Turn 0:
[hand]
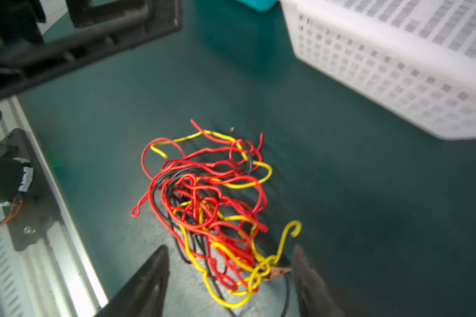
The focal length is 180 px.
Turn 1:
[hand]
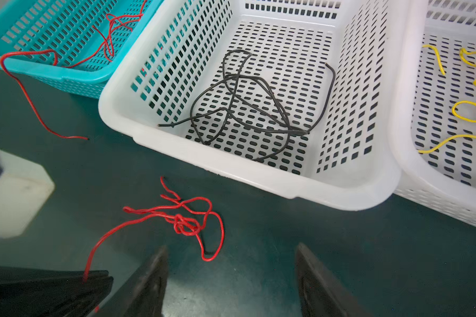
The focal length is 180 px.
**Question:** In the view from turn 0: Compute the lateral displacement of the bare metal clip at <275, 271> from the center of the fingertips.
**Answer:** 4.5 centimeters to the right

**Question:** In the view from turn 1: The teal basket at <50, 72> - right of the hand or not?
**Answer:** nope

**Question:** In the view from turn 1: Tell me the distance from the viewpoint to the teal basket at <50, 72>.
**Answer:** 20.2 centimeters

